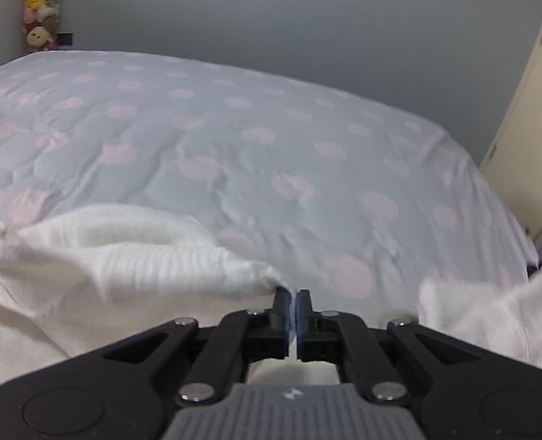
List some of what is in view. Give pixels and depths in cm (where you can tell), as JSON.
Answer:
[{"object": "white garment", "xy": [93, 270]}, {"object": "bed", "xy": [255, 135], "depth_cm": 65.1}]

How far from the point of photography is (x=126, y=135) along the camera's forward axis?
0.558 meters

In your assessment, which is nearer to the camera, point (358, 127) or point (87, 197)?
point (87, 197)

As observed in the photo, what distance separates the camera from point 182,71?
0.929 meters

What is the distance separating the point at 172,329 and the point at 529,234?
1.838 metres

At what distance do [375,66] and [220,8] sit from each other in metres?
0.914

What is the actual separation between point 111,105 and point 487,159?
6.843 feet

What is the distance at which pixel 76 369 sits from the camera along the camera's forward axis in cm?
5.8

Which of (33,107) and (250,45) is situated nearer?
(33,107)

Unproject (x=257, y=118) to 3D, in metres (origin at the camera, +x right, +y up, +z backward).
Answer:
(-0.034, 0.230, -0.721)

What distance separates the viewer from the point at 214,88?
0.835 m

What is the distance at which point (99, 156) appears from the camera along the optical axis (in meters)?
0.491

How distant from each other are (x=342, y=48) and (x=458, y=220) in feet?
4.472

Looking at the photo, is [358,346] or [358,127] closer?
[358,346]

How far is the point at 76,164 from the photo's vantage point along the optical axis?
1.509ft

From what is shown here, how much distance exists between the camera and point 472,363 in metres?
0.058

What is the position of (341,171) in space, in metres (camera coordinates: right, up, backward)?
(0.133, 0.092, -0.605)

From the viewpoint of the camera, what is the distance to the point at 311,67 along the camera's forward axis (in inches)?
64.84
